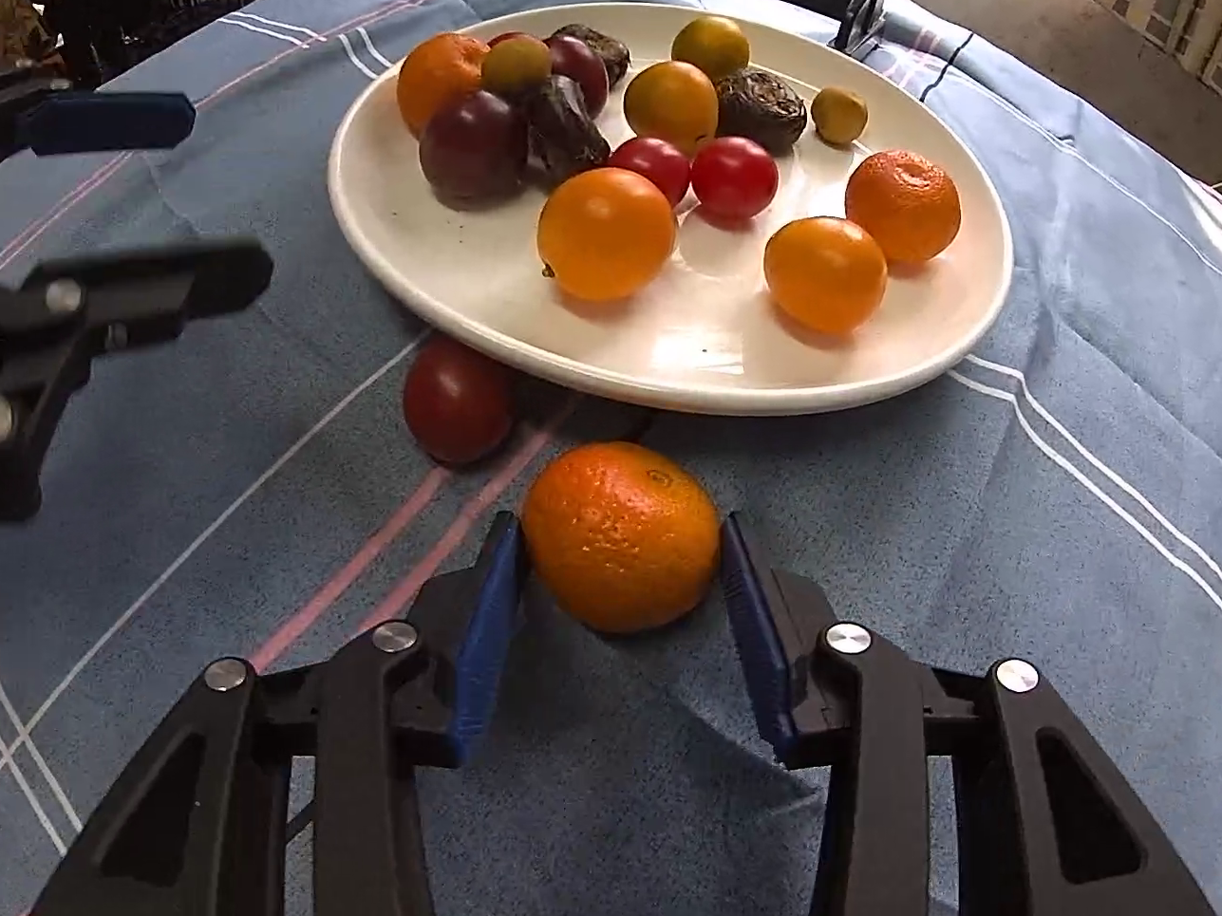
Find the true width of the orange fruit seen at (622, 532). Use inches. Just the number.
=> 1.5
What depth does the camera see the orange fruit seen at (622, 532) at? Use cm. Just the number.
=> 10.9
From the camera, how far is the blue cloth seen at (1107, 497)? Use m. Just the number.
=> 0.153
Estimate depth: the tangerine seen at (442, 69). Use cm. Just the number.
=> 19.2
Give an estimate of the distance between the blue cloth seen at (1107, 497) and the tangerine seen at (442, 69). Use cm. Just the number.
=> 29.2
